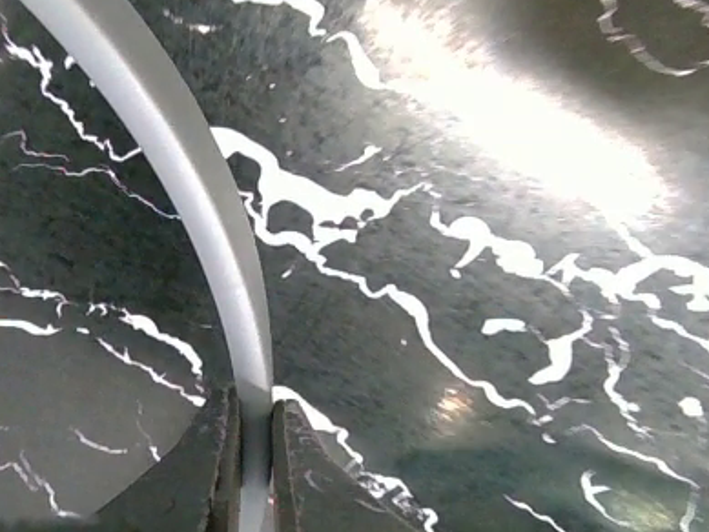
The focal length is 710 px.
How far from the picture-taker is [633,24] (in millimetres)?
189

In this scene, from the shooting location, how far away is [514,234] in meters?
0.199

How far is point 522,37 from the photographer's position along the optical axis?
0.606 ft

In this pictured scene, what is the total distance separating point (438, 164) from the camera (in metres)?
0.190

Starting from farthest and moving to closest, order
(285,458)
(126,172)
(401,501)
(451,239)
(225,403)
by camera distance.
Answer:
(401,501), (451,239), (126,172), (225,403), (285,458)

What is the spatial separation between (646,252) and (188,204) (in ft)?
0.468

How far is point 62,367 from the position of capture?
186 millimetres

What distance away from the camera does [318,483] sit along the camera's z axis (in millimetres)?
95

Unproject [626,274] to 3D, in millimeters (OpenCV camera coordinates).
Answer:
(75, 3, 208)

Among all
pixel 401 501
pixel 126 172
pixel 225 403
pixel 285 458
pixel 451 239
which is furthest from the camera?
pixel 401 501

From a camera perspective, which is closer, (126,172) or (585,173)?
(126,172)

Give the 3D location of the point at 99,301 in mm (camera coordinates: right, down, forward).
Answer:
(-68, 9, 183)

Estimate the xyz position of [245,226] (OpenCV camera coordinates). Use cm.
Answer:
(-1.9, -0.7, 12.4)

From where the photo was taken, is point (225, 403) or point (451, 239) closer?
point (225, 403)

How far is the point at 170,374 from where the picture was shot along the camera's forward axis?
0.193m

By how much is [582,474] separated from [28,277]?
174 mm

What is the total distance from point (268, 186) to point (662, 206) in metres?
0.107

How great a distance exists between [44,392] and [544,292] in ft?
0.466

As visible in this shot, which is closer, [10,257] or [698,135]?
[10,257]

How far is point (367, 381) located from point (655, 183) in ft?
0.309

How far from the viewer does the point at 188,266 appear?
185 millimetres

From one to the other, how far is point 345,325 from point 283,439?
84mm

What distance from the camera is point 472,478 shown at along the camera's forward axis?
219mm
